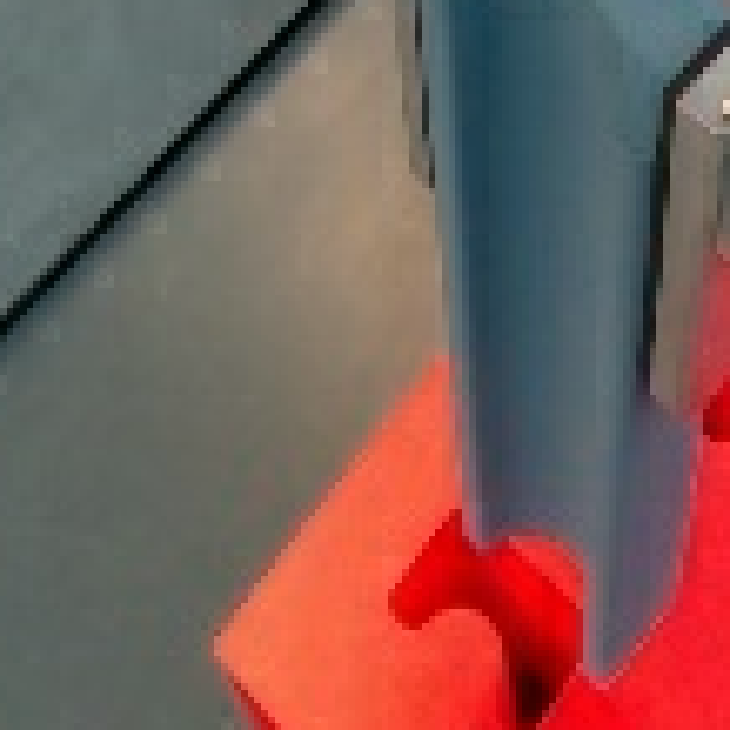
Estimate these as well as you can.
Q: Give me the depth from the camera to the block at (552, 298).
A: 15.0 centimetres
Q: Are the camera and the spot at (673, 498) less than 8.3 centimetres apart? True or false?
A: false
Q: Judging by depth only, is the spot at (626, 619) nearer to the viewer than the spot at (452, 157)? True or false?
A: false
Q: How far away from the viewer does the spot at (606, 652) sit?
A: 17.5 centimetres
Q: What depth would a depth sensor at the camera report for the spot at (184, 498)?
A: 31.7 centimetres
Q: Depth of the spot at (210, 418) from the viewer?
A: 33.0 centimetres
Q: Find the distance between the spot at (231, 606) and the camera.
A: 29.7 centimetres
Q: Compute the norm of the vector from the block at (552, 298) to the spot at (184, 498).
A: 18.9 centimetres
